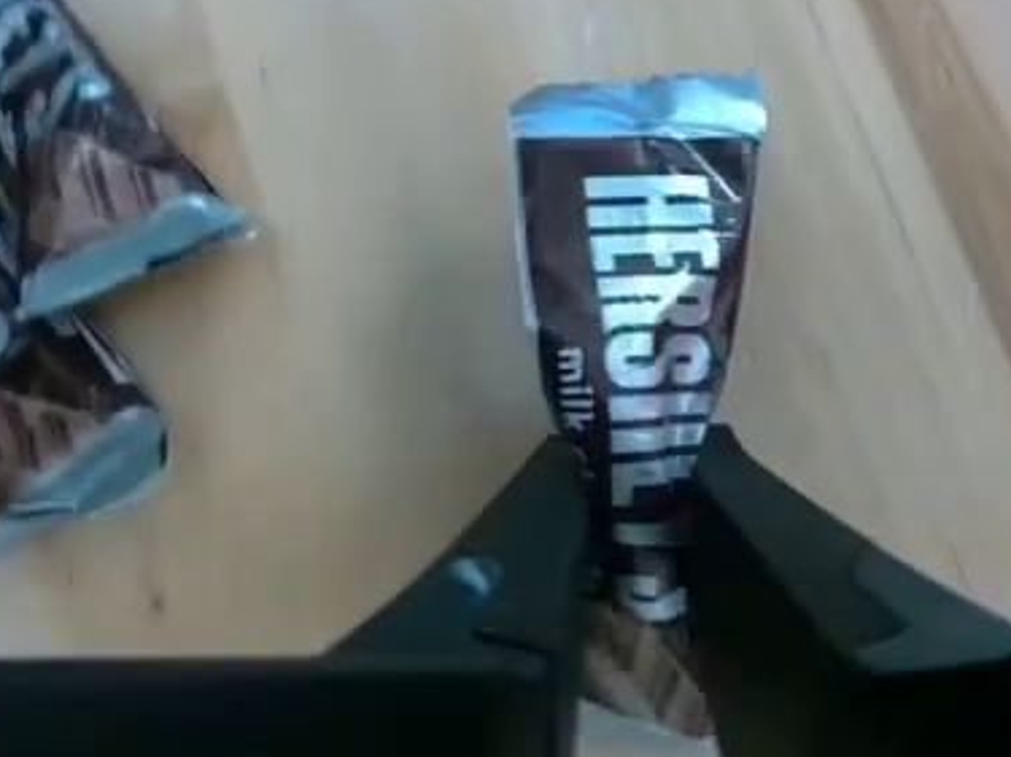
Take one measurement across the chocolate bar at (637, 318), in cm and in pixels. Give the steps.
Real span ≈ 6.8 cm
Opposite edges: (637, 84), (637, 715)
Span in pixels = 715 - 84 = 631 px
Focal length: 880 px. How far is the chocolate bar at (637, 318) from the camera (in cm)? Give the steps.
Depth = focal length · real span / span in pixels = 880 · 6.8 / 631 = 9.5 cm
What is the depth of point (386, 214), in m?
0.122
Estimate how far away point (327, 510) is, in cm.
11.9
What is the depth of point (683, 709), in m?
0.094
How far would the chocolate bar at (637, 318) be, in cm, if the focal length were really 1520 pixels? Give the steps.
Depth = focal length · real span / span in pixels = 1520 · 6.8 / 631 = 16.4 cm
